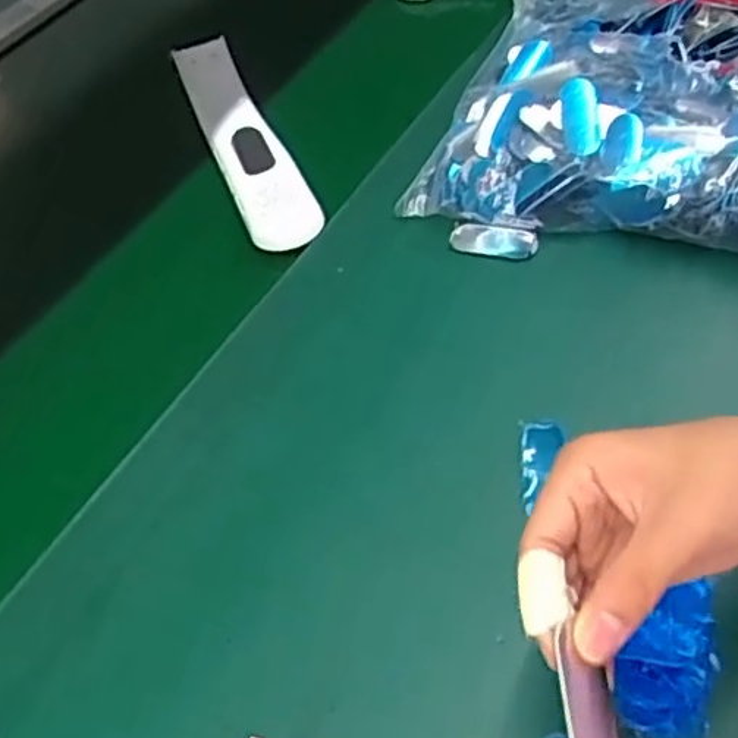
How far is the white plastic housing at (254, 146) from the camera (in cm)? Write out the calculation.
Endpoints: (202, 43), (298, 250)
True size ≈ 16.8 cm
Size in the image = √((298 - 202)² + (250 - 43)²) = 228 px
Focal length ≈ 860 px
Depth = focal length · true size / size in the image = 860 · 16.8 / 228 = 63.4 cm
